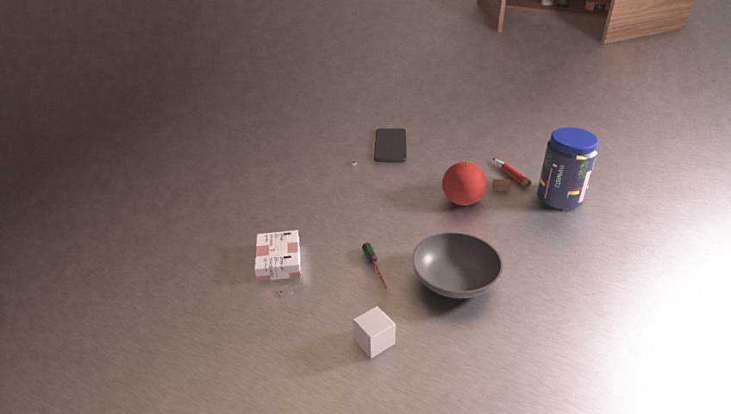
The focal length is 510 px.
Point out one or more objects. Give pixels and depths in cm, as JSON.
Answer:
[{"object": "phone", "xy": [390, 145], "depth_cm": 113.4}, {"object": "key", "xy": [288, 290], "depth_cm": 78.5}, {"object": "block", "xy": [502, 185], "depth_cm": 98.4}, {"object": "jar", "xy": [567, 167], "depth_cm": 88.4}]

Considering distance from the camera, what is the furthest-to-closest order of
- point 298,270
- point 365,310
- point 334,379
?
1. point 298,270
2. point 365,310
3. point 334,379

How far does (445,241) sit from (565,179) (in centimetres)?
25.2

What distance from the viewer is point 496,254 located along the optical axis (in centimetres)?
78.9

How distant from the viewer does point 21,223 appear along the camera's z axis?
3.094 feet

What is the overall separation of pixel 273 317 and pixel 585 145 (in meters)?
0.59

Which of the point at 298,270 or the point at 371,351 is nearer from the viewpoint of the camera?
the point at 371,351

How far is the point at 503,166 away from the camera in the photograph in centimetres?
104.2

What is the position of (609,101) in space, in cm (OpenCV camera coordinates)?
(62.8, -27.2, 131.2)

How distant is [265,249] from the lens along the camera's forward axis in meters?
0.83

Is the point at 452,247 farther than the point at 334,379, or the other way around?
the point at 452,247

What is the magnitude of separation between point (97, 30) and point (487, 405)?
1949mm

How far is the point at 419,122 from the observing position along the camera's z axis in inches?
48.86

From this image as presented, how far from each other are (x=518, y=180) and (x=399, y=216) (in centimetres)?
26.1

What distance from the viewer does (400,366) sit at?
670 millimetres

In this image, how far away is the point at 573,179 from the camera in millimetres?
894

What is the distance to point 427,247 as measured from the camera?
0.82m

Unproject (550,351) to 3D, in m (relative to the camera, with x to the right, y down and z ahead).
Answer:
(0.249, 0.194, 0.685)
